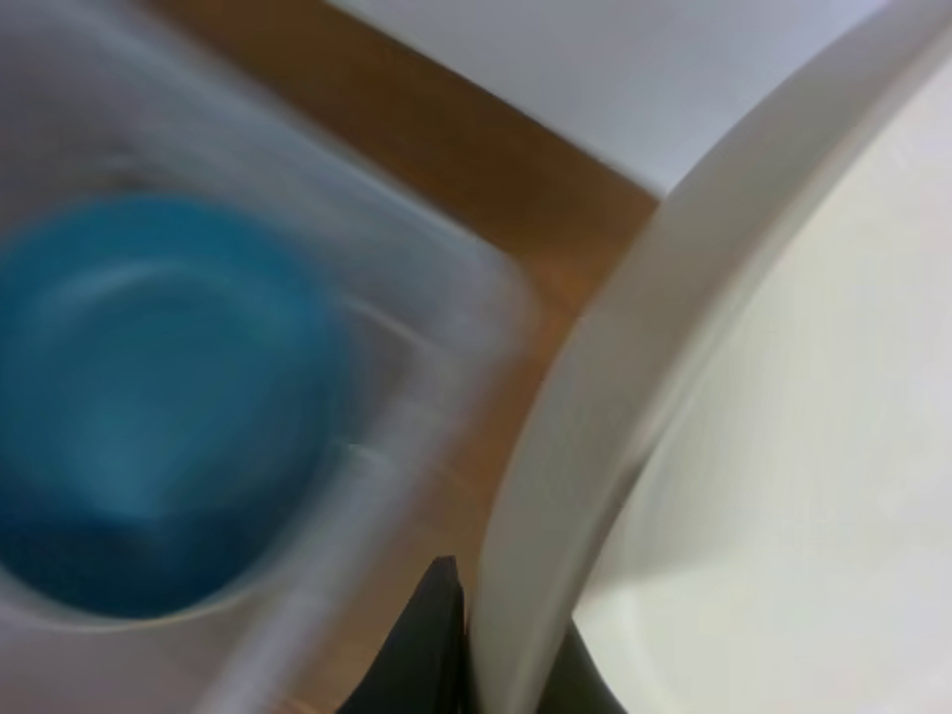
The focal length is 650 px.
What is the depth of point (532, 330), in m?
0.419
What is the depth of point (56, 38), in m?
0.415
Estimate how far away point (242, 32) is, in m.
0.438
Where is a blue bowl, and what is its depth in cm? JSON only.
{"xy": [143, 389], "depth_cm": 35.4}
